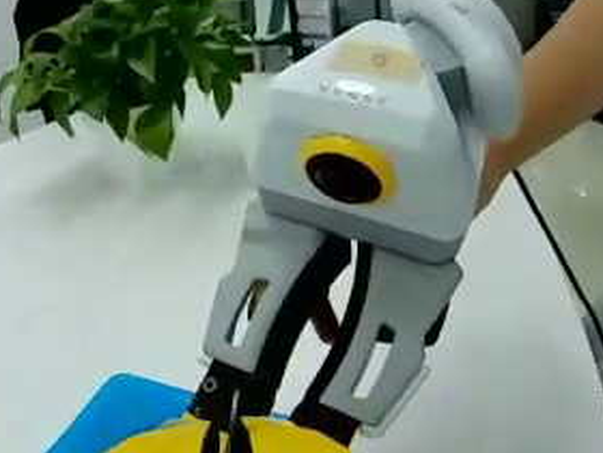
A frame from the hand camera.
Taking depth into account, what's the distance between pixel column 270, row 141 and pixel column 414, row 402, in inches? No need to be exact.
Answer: 10in.
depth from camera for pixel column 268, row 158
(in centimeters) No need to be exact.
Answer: 14cm.
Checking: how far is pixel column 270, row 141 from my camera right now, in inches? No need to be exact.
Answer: 5in.
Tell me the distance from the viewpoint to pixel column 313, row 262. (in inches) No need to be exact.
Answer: 7in.
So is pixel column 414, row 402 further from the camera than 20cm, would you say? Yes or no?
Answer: Yes.
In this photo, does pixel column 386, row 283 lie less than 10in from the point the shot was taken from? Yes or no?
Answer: Yes.
